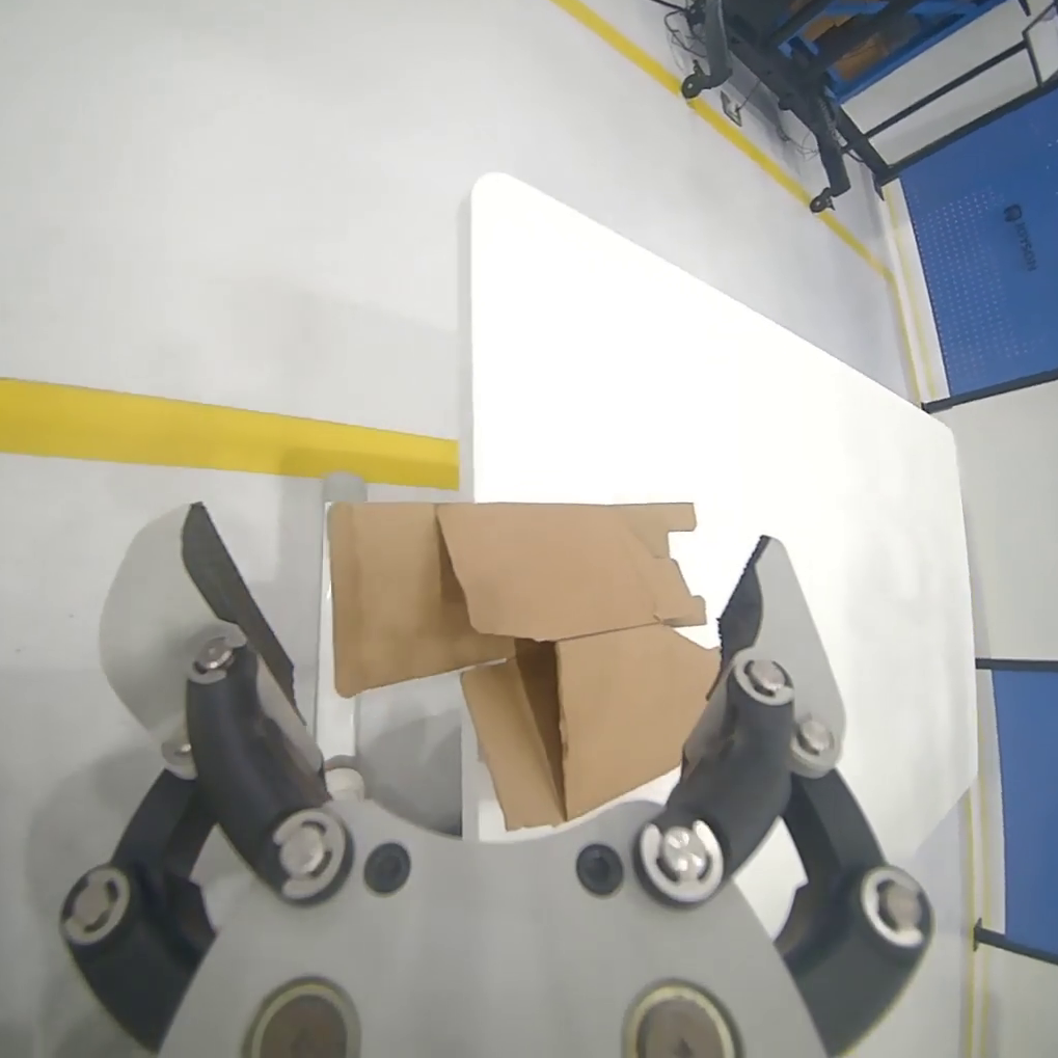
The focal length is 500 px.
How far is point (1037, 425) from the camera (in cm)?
236.9
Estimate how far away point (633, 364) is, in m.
0.341
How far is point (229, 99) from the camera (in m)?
0.814
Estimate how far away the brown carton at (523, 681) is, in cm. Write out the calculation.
Real size ≈ 15.4 cm
Edge pixels: (523, 505), (523, 825)
Size in pixels = 825 - 505 = 320 px
Distance = focal length × real size / size in pixels = 500 × 15.4 / 320 = 24.1 cm
